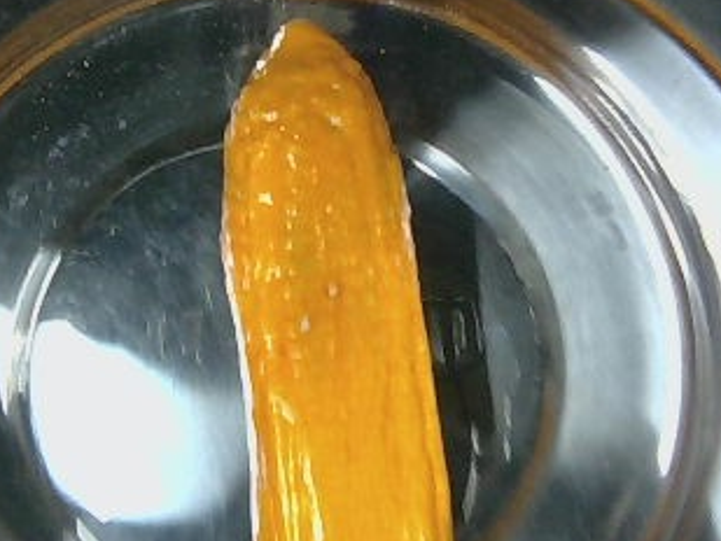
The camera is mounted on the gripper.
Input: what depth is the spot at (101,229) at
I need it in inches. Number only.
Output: 10.4
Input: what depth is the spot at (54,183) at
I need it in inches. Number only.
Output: 10.0
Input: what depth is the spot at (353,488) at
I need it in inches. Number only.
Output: 8.8
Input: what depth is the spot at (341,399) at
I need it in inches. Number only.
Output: 8.7
